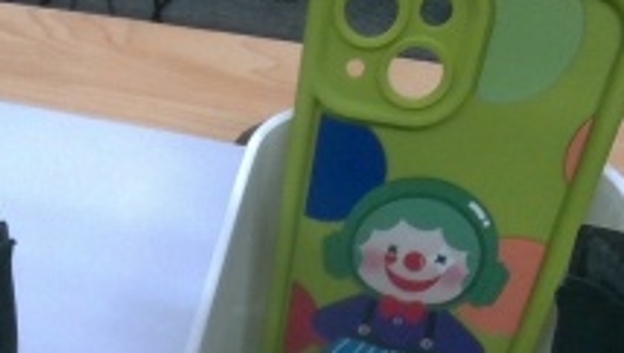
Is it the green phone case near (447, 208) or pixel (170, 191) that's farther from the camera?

Pixel (170, 191).

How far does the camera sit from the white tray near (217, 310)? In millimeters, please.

150 mm.

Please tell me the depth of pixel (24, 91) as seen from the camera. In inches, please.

13.3 in.

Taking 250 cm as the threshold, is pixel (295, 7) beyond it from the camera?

No.

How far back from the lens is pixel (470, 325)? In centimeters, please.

18.3 cm.

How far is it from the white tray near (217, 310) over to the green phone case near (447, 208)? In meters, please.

0.066 m.

